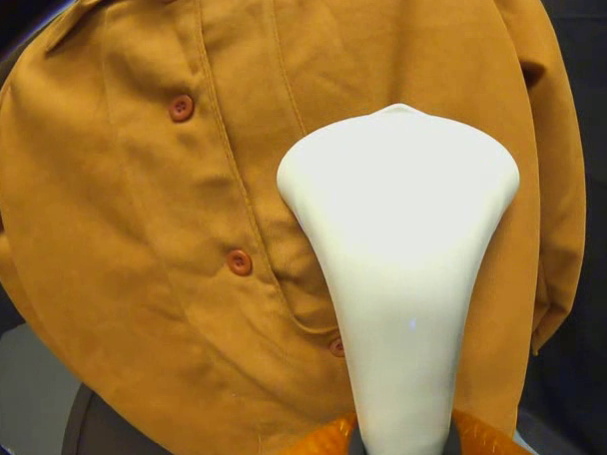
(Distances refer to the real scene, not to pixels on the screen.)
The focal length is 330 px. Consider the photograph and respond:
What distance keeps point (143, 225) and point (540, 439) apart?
969 millimetres

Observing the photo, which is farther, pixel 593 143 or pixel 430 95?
pixel 593 143

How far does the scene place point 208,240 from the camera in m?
0.161

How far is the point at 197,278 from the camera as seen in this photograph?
167 millimetres

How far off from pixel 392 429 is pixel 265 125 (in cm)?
15.3

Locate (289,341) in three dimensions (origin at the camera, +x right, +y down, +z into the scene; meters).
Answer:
(-0.010, 0.068, 0.164)

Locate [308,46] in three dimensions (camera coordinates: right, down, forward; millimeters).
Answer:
(-6, -99, 134)

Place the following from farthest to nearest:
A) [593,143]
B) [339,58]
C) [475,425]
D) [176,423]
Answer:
1. [593,143]
2. [176,423]
3. [339,58]
4. [475,425]

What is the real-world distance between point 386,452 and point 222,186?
0.477 feet

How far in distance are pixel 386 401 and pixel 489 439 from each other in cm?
4.2

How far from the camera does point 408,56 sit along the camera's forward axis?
13.5 cm

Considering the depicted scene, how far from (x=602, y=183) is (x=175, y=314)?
629 millimetres

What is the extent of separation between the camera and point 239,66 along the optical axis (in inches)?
5.44

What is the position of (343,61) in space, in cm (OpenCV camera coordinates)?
(1.2, -9.1, 13.7)

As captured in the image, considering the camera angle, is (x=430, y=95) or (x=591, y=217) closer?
(x=430, y=95)

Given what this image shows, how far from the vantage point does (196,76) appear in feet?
0.454

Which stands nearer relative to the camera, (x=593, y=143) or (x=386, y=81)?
(x=386, y=81)

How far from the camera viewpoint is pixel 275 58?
13.6 centimetres

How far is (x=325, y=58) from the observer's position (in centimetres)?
13.6

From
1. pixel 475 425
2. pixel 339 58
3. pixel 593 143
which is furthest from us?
pixel 593 143

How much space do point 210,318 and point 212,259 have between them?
3.7cm

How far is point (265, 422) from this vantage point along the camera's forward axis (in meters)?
0.195

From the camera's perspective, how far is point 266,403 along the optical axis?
0.184m
